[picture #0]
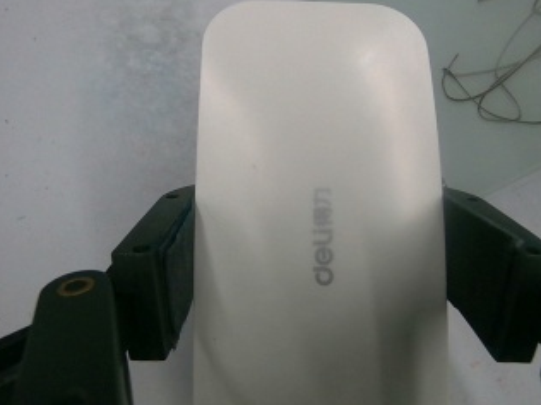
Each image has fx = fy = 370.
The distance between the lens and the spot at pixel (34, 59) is 19 centimetres.
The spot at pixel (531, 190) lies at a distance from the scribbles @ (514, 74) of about 9 centimetres.
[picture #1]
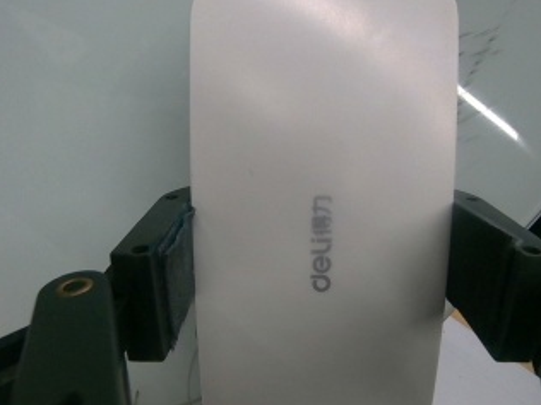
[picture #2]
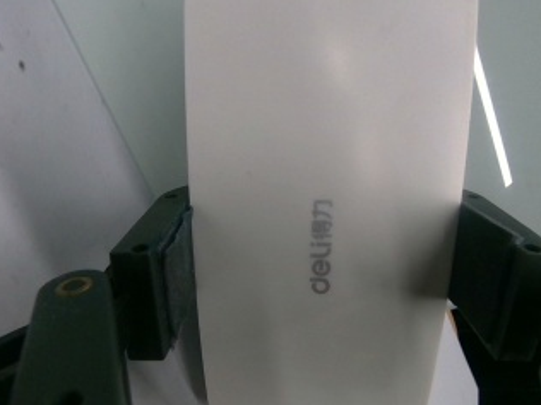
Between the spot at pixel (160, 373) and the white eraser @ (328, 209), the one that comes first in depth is the white eraser @ (328, 209).
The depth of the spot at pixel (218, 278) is 9 centimetres.
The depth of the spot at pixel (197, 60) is 8 centimetres.
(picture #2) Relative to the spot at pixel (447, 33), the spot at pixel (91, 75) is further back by 4 centimetres.
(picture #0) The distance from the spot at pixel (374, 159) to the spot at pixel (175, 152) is 12 centimetres.
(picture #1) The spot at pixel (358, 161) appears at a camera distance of 9 centimetres.
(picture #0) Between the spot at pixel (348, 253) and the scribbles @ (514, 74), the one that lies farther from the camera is the scribbles @ (514, 74).
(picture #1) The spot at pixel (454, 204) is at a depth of 9 centimetres.
